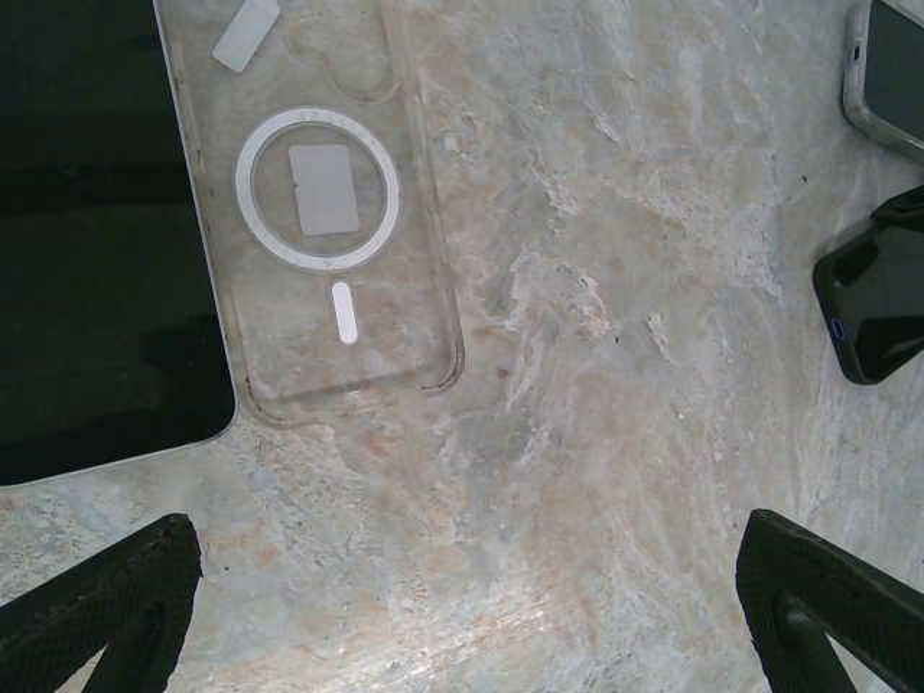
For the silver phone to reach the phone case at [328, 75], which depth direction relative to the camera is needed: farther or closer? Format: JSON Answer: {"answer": "closer"}
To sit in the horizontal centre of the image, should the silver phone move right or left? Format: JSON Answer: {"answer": "left"}
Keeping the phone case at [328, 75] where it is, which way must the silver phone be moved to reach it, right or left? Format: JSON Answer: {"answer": "left"}
